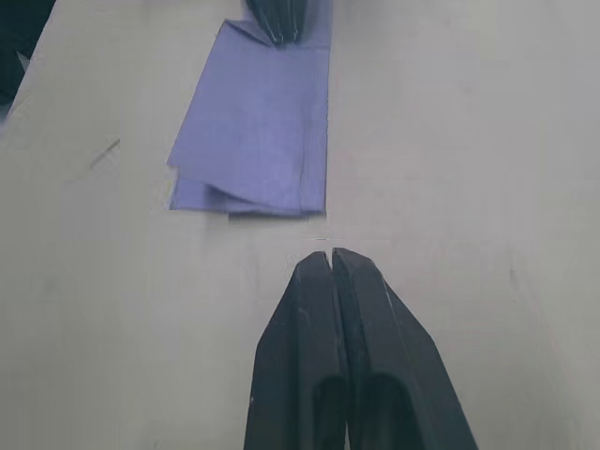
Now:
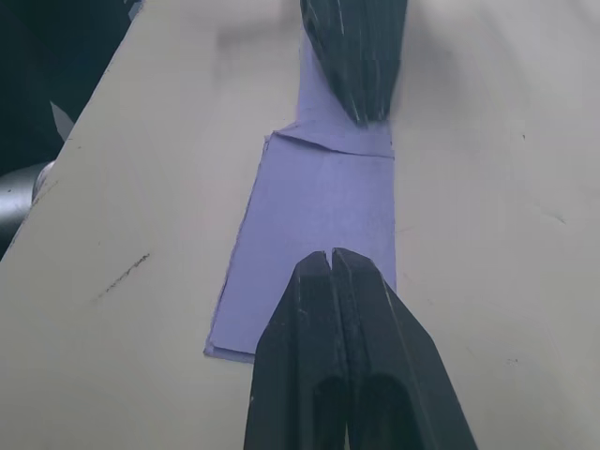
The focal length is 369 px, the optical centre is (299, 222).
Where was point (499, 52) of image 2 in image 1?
out of view
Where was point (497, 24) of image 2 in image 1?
out of view
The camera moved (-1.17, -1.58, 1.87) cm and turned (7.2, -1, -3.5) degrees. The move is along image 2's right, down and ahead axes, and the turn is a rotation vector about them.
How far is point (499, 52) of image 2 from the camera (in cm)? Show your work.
Match in image 1: out of view, so can't triangulate
Depth ~ 15.8 cm
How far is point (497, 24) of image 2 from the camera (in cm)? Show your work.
Match in image 1: out of view, so can't triangulate
Depth ~ 16.8 cm
